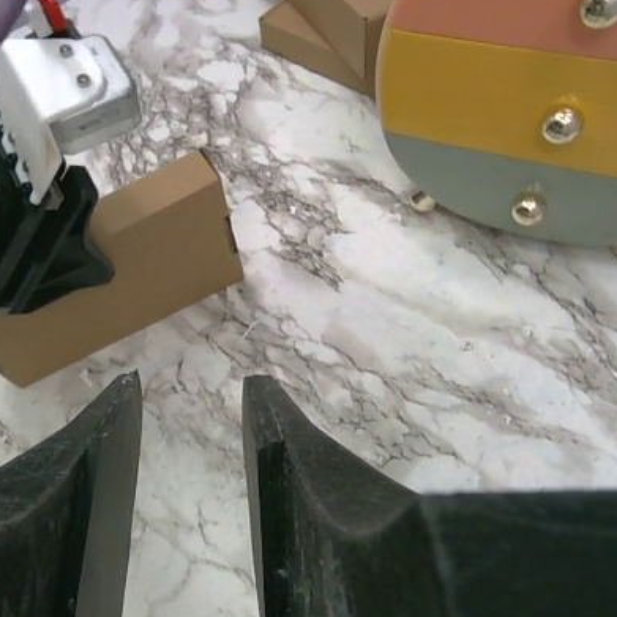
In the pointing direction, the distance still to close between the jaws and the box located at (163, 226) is 21.5 cm.
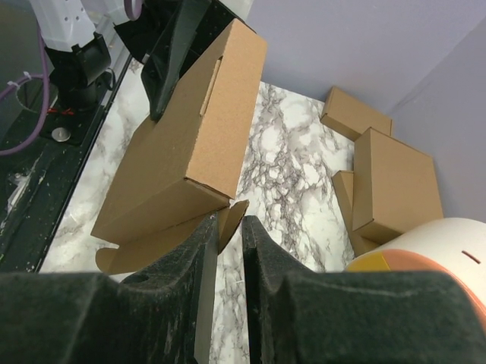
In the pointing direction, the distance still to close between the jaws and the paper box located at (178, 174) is 2.2 cm.
